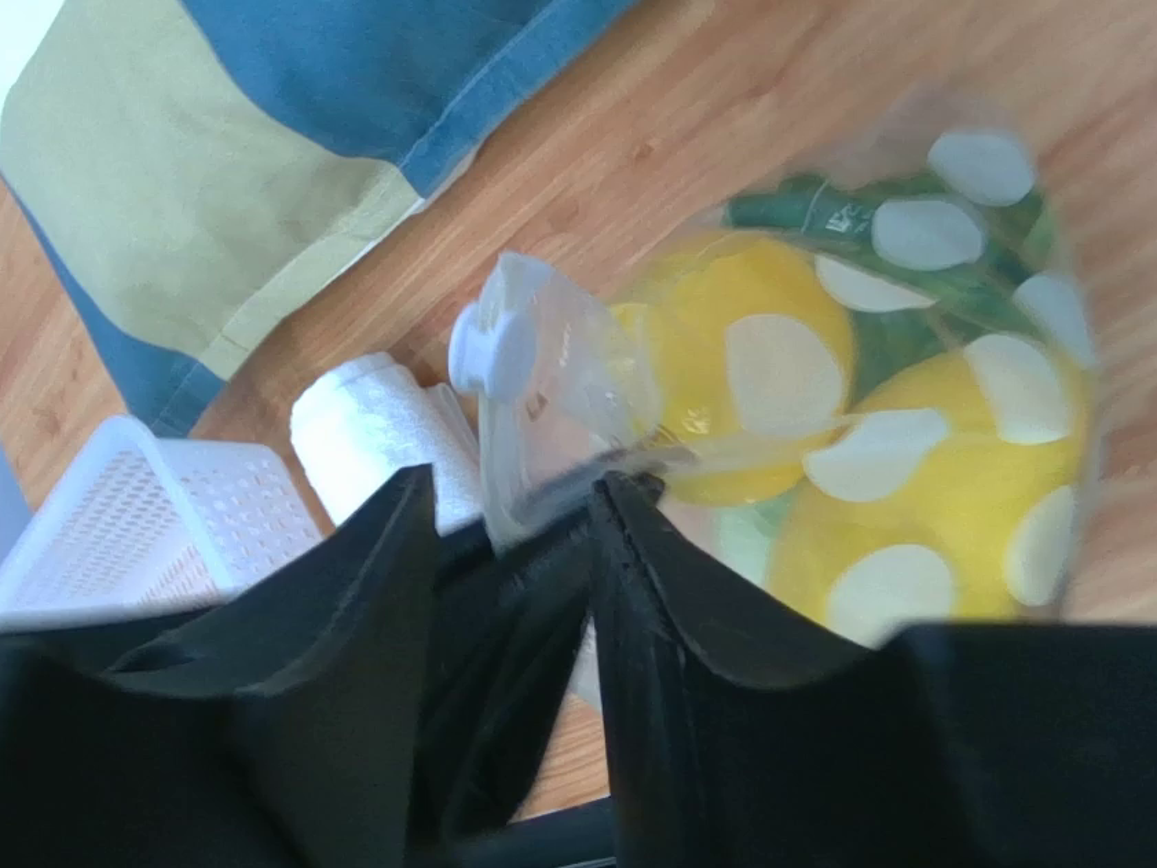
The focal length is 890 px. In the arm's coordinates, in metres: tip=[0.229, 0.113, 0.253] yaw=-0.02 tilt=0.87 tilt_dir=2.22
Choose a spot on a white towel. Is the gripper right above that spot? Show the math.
White towel: at (373, 425)
Going straight down, the gripper lands at: (899, 312)
Gap right in the image ≈ -0.230 m
Gap up in the image ≈ -0.069 m
Image right, in the arm's axes = (cos(yaw), sin(yaw)) = (cos(-0.02), sin(-0.02)) = (1.000, -0.020)
Image up, in the arm's axes = (-sin(yaw), cos(yaw)) = (0.020, 1.000)
Move = gap right * image right + gap up * image up = -0.230 * (1.000, -0.020) + (-0.069) * (0.020, 1.000) = (-0.231, -0.064) m
New position = tip + move = (0.229, 0.113) + (-0.231, -0.064) = (-0.002, 0.049) m
Length of the move = sqrt((-0.231)^2 + (-0.064)^2) = 0.240 m
Lined up (within 0.02 m)? 0.240 >= 0.02, so no
